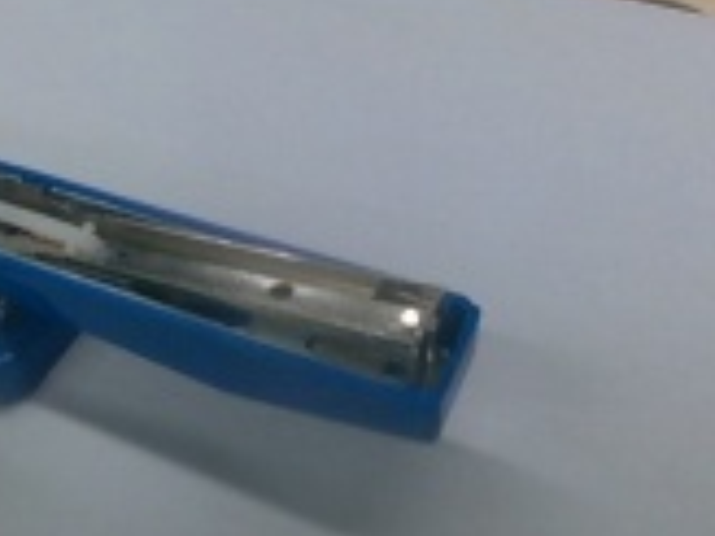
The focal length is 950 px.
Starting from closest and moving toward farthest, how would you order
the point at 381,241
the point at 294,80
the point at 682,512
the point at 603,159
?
the point at 682,512
the point at 381,241
the point at 603,159
the point at 294,80

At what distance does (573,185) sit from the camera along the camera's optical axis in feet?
0.784

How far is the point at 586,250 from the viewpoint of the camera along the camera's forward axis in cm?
22.3

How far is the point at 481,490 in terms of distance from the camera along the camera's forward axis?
0.179 meters

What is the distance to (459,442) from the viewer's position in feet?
0.609

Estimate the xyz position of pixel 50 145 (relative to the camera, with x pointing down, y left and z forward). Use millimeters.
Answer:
(-33, 83, 246)

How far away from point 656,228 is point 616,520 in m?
0.079

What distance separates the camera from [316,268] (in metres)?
0.164

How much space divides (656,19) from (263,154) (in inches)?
5.21

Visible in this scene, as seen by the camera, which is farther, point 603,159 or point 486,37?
point 486,37

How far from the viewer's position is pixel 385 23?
290 millimetres

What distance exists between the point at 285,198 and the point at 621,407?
0.298 ft

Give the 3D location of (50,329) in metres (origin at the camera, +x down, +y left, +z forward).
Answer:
(0.013, 0.063, 0.190)

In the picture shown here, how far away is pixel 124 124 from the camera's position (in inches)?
9.95

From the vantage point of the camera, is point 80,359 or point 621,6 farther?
point 621,6

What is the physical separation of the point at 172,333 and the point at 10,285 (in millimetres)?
37

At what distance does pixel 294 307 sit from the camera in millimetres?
159

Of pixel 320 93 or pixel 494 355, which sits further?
pixel 320 93

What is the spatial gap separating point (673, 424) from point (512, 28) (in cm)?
14.2

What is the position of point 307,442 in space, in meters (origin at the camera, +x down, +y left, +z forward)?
(0.033, 0.010, 0.184)

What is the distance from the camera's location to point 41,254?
6.81 inches

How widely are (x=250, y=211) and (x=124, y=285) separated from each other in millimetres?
65

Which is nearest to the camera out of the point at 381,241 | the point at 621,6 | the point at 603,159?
the point at 381,241
